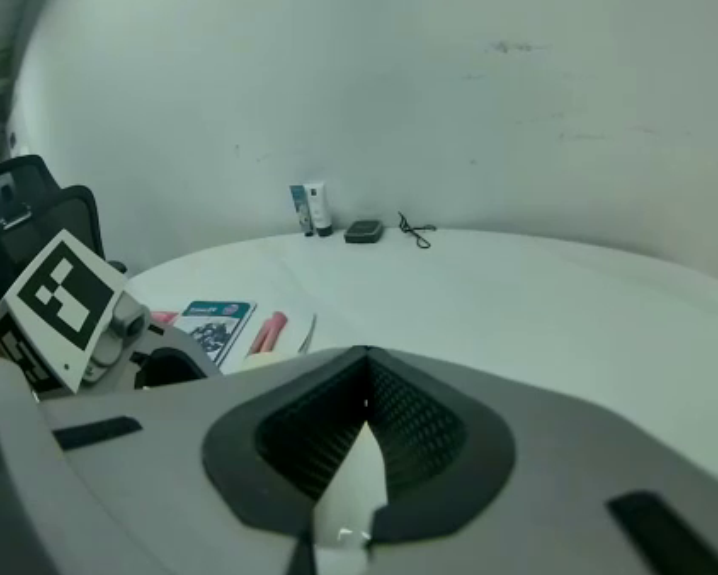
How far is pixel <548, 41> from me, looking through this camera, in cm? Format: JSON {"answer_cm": 21.9}
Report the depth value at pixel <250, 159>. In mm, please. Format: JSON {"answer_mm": 508}
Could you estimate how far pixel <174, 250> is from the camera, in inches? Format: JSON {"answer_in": 32.9}
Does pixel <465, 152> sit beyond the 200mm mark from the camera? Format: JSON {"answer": true}
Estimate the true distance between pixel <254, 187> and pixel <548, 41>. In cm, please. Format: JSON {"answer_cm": 65.4}
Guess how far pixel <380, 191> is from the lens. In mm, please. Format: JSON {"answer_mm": 468}
